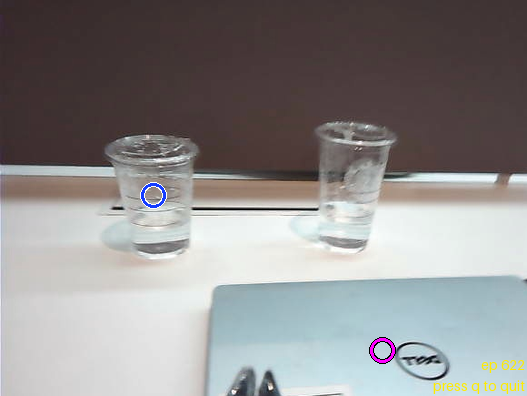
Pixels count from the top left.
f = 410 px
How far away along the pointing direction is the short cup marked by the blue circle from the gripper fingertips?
330 millimetres.
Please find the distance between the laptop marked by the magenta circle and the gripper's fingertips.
256 millimetres.
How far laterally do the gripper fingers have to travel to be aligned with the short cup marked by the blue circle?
148 millimetres left.
